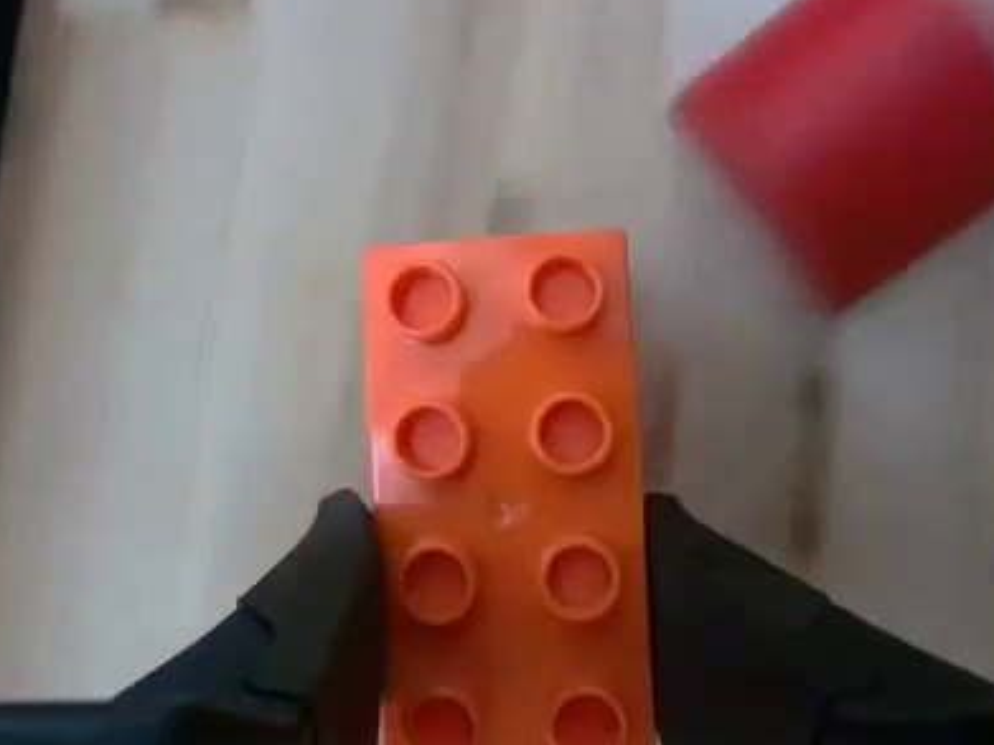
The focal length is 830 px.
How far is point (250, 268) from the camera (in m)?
0.129
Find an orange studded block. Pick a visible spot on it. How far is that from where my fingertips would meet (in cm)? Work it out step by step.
Where the fingertips would meet: at (503, 543), depth ≈ 11.0 cm
Orange studded block: at (497, 314), depth ≈ 9.7 cm
Ahead = object depth - fingertip depth = 9.7 - 11.0 = -1.3 cm
Right of the fingertips ≈ -0.2 cm
Down from the fingertips ≈ -2.9 cm
Distance = √(ahead² + right² + down²) = √((-1.3)² + (-0.2)² + (-2.9)²) = 3.2 cm
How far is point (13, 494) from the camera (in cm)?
14.0
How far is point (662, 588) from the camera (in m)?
0.087
